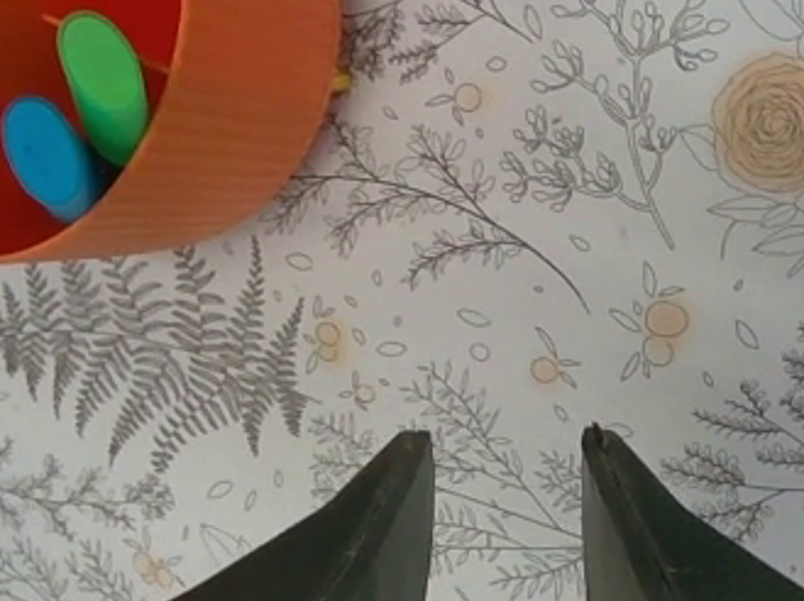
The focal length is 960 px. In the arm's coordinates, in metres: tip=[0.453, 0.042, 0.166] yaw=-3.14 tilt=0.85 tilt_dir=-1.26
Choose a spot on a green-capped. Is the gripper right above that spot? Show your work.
Green-capped: pixel (106, 86)
Where the gripper would land: (678, 357)
Offset right in the picture ≈ -0.109 m
Offset up in the picture ≈ 0.068 m
Picture right, in the arm's axes = (cos(yaw), sin(yaw)) = (cos(-3.14), sin(-3.14)) = (-1.000, -0.002)
Picture up, in the arm's axes = (-sin(yaw), cos(yaw)) = (0.002, -1.000)
Move = offset right × picture right + offset up × picture up = -0.109 × (-1.000, -0.002) + 0.068 × (0.002, -1.000) = (0.109, -0.068) m
Target = tip + move = (0.453, 0.042) + (0.109, -0.068) = (0.562, -0.026) m
Distance to move = √(0.109² + (-0.068)²) = 0.128 m
Lined up (within 0.02 m)? 0.128 ≥ 0.02, so no
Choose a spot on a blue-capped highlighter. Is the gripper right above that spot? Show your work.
Blue-capped highlighter: pixel (45, 155)
Where the gripper would land: (678, 357)
Offset right in the picture ≈ -0.124 m
Offset up in the picture ≈ 0.053 m
Picture right, in the arm's axes = (cos(yaw), sin(yaw)) = (cos(-3.14), sin(-3.14)) = (-1.000, -0.002)
Picture up, in the arm's axes = (-sin(yaw), cos(yaw)) = (0.002, -1.000)
Move = offset right × picture right + offset up × picture up = -0.124 × (-1.000, -0.002) + 0.053 × (0.002, -1.000) = (0.124, -0.053) m
Target = tip + move = (0.453, 0.042) + (0.124, -0.053) = (0.577, -0.011) m
Distance to move = √(0.124² + (-0.053)²) = 0.135 m
Lined up (within 0.02 m)? 0.135 ≥ 0.02, so no
